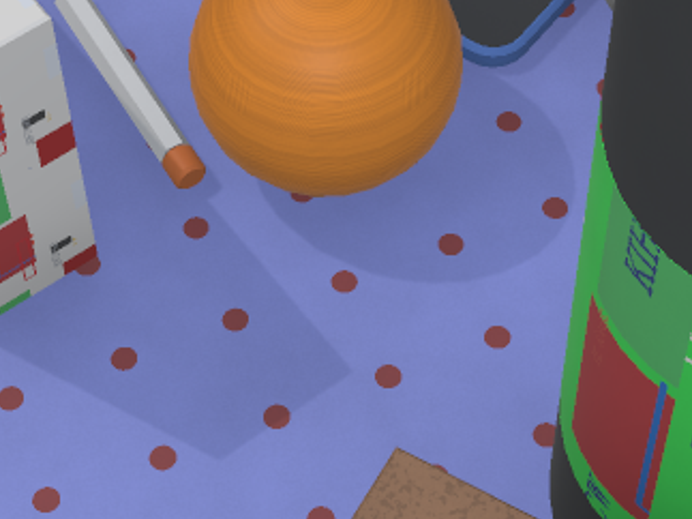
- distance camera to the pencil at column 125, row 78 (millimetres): 607
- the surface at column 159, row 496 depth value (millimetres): 552
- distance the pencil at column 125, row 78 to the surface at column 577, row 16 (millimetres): 127
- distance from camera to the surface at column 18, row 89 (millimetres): 513
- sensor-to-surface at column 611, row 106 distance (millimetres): 404
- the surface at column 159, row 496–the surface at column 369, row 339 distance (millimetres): 67
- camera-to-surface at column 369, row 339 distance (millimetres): 574
